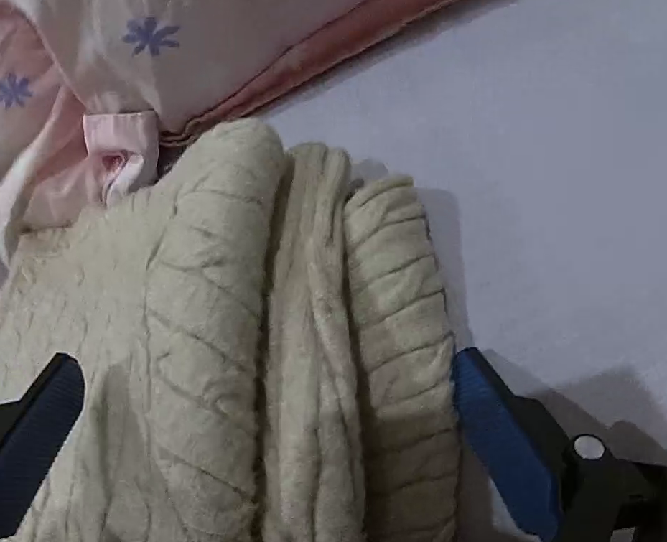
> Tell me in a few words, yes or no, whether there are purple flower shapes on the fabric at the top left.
Yes, there are.
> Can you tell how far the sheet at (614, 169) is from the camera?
115 mm
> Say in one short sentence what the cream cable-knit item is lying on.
The cream cable-knit item is lying on a pale, plain sheet.
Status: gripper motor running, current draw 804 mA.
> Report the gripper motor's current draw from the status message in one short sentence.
The gripper motor's current draw is 804 mA.
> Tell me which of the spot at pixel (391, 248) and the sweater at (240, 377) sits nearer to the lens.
the sweater at (240, 377)
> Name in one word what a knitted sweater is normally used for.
Warmth
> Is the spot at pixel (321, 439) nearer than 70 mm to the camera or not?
no
